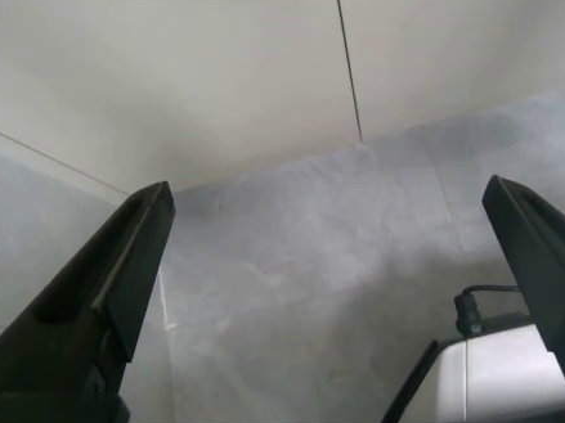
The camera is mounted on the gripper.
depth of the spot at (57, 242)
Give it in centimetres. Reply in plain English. Estimated at 54 centimeters.
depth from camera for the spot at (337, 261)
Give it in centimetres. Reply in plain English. The camera is 70 centimeters from the spot at (337, 261).
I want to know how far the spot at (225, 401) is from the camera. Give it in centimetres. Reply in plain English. Maybe 69 centimeters.
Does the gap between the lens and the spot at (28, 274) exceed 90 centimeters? No
